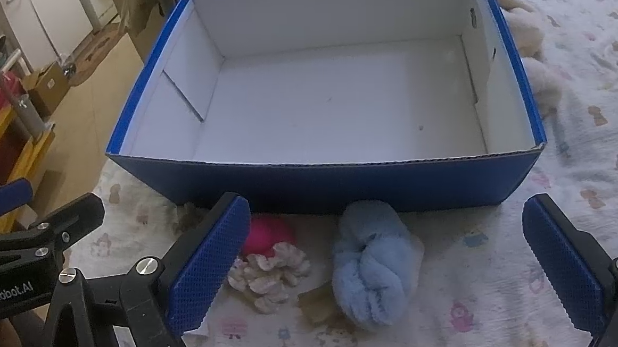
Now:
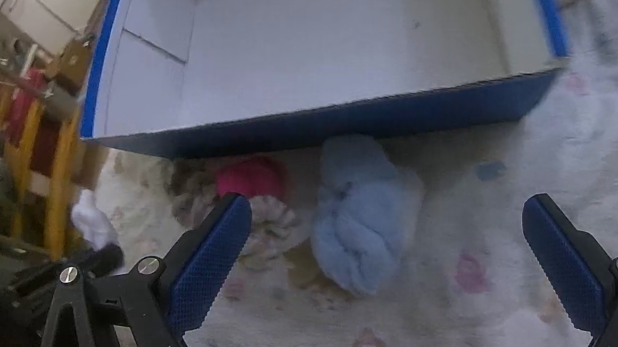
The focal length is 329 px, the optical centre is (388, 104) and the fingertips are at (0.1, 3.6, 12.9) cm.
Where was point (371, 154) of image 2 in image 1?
[389, 215]
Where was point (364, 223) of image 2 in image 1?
[387, 266]
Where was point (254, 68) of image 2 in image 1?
[274, 140]
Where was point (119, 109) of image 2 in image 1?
[146, 137]
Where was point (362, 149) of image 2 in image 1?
[382, 210]
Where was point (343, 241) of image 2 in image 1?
[365, 281]
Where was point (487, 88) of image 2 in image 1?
[482, 163]
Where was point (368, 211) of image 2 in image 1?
[389, 256]
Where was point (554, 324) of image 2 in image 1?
out of view
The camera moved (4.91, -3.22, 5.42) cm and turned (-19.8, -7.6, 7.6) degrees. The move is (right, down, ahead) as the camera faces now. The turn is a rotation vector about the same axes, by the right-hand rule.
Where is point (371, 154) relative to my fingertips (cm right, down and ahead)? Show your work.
Match in image 1: (389, 215)
Lens distortion: small
Corrected for the turn = (389, 215) rotated by (19.8, 7.6, -7.6) degrees = (439, 94)
Disparity in x = 439 − 371 = 68 px
Pixels from centre = 439 − 388 = 51 px
Depth = (focal length × move right − pixels from centre × move ahead) / disparity = (329 × 4.91 − 51 × 5.42) / 68 = (1615.39 − 276.42) / 68 = 1338.97 / 68 = 19.7 cm
Right of the camera = (x − centre x) × depth / focal length = (371 − 388) × 19.7 / 329 = -1.0 cm
Down from the camera = (y − centre y) × depth / focal length = (154 − 104) × 19.7 / 329 = 3.0 cm
From the fingertips = (right, down, depth) − fingertips = (-1.0, 3.0, 19.7) − (0.1, 3.6, 12.9) = (-1.1, -0.6, 6.8) cm
Is that point where the fingertips would close? no
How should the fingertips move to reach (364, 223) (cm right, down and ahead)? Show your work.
Match in image 1: (387, 266)
Lens distortion: too large to triangulate
Depth ≈ 16.7 cm
Right of the camera ≈ -1.3 cm
Down from the camera ≈ 6.4 cm
From the fingertips = (right, down, depth) − fingertips = (-1.3, 6.4, 16.7) − (0.1, 3.6, 12.9) = (-1.4, 2.8, 3.8) cm
Is that point where the fingertips would close? no
